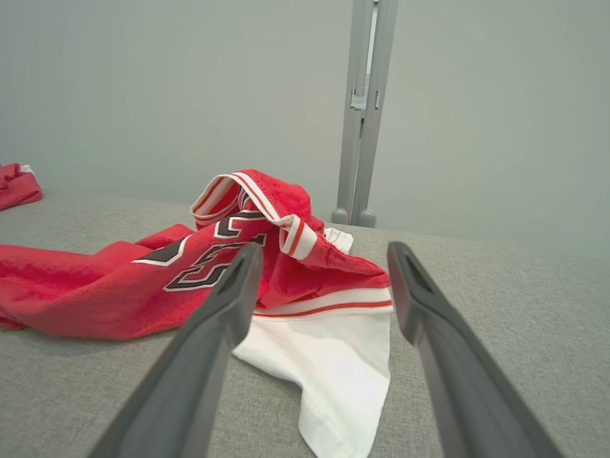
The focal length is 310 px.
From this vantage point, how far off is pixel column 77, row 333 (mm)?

223 millimetres.

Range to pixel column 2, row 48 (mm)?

697 millimetres.

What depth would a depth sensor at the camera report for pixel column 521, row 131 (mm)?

601 millimetres.

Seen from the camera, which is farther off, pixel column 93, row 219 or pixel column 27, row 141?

Pixel column 27, row 141.

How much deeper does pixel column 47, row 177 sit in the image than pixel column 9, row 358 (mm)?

640 millimetres.

